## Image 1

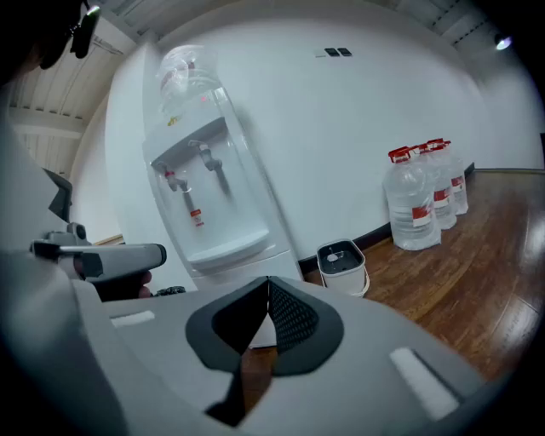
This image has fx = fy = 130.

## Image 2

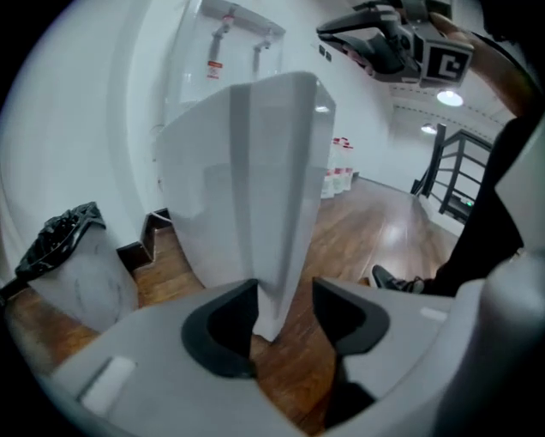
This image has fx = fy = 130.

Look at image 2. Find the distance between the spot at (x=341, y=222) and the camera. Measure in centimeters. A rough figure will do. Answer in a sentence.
The spot at (x=341, y=222) lies at roughly 69 centimetres from the camera.
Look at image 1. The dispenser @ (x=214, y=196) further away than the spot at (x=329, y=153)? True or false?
False
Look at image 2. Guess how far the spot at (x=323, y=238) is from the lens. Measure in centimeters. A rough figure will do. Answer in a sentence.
Relative to the camera, the spot at (x=323, y=238) sits at a depth of 56 centimetres.
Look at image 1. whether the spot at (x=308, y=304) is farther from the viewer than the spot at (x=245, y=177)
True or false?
False
